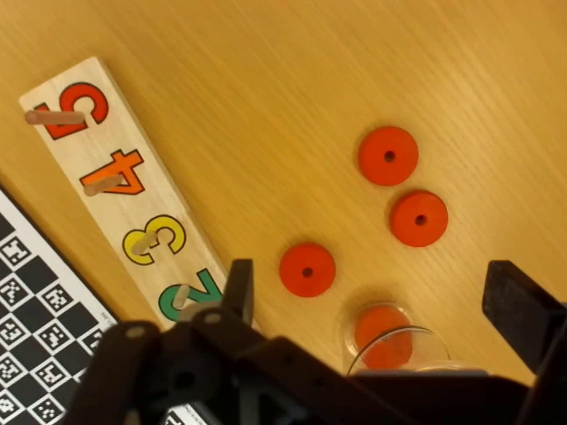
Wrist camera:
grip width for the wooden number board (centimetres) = 5.5
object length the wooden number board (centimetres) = 16.1
